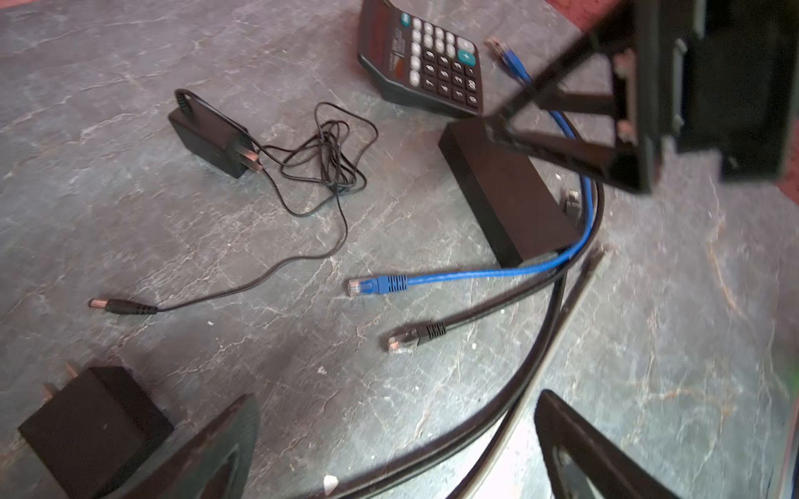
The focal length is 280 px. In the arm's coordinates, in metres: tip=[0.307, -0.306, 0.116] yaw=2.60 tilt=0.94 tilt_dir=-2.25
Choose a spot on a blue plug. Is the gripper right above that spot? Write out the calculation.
Blue plug: pixel (367, 286)
Spot straight below the gripper: (365, 403)
Offset right in the image ≈ -0.002 m
Offset up in the image ≈ 0.072 m
Image right, in the arm's axes = (cos(yaw), sin(yaw)) = (cos(2.60), sin(2.60)) = (-0.857, 0.516)
Image up, in the arm's axes = (-sin(yaw), cos(yaw)) = (-0.516, -0.857)
Move = offset right × image right + offset up × image up = -0.002 × (-0.857, 0.516) + 0.072 × (-0.516, -0.857) = (-0.035, -0.063) m
Target = tip + move = (0.307, -0.306) + (-0.035, -0.063) = (0.272, -0.369) m
Distance to move = √((-0.035)² + (-0.063)²) = 0.072 m
Lined up (within 0.02 m)? 0.072 ≥ 0.02, so no
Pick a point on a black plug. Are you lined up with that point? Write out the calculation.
Black plug: pixel (411, 338)
Spot straight below the gripper: (365, 403)
Offset right in the image ≈ 0.030 m
Offset up in the image ≈ 0.038 m
Image right, in the arm's axes = (cos(yaw), sin(yaw)) = (cos(2.60), sin(2.60)) = (-0.857, 0.516)
Image up, in the arm's axes = (-sin(yaw), cos(yaw)) = (-0.516, -0.857)
Move = offset right × image right + offset up × image up = 0.030 × (-0.857, 0.516) + 0.038 × (-0.516, -0.857) = (-0.045, -0.017) m
Target = tip + move = (0.307, -0.306) + (-0.045, -0.017) = (0.262, -0.323) m
Distance to move = √((-0.045)² + (-0.017)²) = 0.048 m
Lined up (within 0.02 m)? 0.048 ≥ 0.02, so no
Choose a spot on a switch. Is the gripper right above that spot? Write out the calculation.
Switch: pixel (506, 194)
Spot straight below the gripper: (365, 403)
Offset right in the image ≈ 0.115 m
Offset up in the image ≈ 0.151 m
Image right, in the arm's axes = (cos(yaw), sin(yaw)) = (cos(2.60), sin(2.60)) = (-0.857, 0.516)
Image up, in the arm's axes = (-sin(yaw), cos(yaw)) = (-0.516, -0.857)
Move = offset right × image right + offset up × image up = 0.115 × (-0.857, 0.516) + 0.151 × (-0.516, -0.857) = (-0.176, -0.070) m
Target = tip + move = (0.307, -0.306) + (-0.176, -0.070) = (0.131, -0.376) m
Distance to move = √((-0.176)² + (-0.070)²) = 0.189 m
Lined up (within 0.02 m)? 0.189 ≥ 0.02, so no
